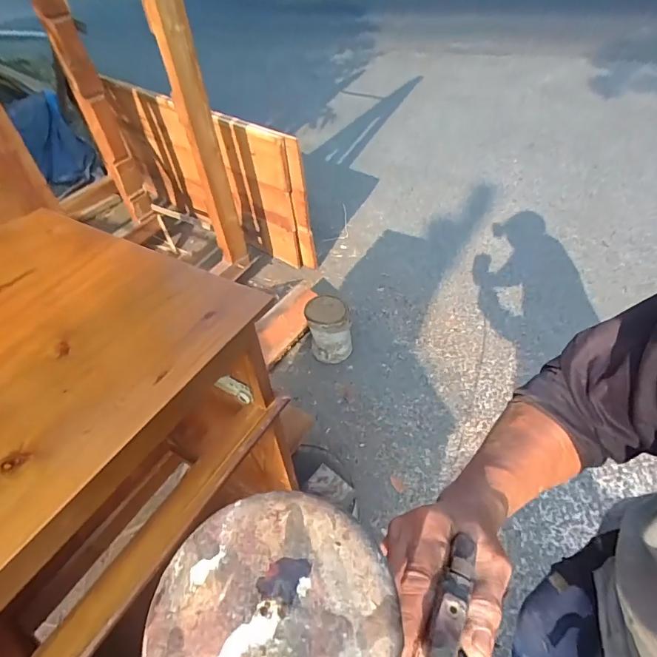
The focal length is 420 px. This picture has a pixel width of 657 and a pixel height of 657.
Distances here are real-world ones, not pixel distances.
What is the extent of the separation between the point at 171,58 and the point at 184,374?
1757mm

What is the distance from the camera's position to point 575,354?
1.289 ft

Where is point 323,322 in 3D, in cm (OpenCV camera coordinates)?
(-1.9, -2.5, 166.7)

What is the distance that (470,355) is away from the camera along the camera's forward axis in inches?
71.26

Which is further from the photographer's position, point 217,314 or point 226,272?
point 226,272

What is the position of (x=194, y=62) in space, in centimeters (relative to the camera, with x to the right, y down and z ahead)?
(-55.6, -110.1, 174.7)

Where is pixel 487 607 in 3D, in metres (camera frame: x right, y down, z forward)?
(0.093, 0.163, 0.246)

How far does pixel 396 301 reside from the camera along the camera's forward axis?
2.08 m

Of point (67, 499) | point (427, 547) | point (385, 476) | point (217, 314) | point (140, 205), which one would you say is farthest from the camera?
point (140, 205)

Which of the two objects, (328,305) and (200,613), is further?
(328,305)

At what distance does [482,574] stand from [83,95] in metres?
2.77

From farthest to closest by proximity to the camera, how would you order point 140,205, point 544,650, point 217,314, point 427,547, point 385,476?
point 140,205 → point 385,476 → point 544,650 → point 217,314 → point 427,547

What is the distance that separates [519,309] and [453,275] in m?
0.36

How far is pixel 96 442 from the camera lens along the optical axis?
33.3cm

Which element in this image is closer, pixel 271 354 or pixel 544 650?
pixel 544 650

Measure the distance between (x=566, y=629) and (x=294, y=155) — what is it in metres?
1.85

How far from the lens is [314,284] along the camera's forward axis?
2.15 meters

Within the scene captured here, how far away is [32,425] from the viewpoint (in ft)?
1.14

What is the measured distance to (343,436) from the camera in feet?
5.17

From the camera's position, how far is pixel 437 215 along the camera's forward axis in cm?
246.6

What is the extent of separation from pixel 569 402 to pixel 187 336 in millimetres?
367

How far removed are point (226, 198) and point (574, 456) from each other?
2.02m

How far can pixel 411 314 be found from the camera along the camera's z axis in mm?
2022
